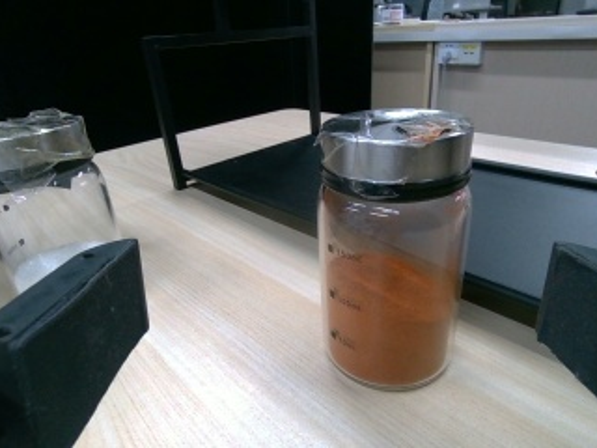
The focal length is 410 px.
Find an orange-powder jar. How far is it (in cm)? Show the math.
Position in the image: (394, 247)
Edge pixels: (319, 247), (466, 250)
Apparent span = √((466 − 319)² + (250 − 247)²) = 147 px
True span ≈ 6.4 cm
Distance from the camera = focal length × true span / apparent span = 410 × 6.4 / 147 = 17.9 cm
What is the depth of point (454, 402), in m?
0.180
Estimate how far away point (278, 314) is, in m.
0.242
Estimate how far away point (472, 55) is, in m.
1.534
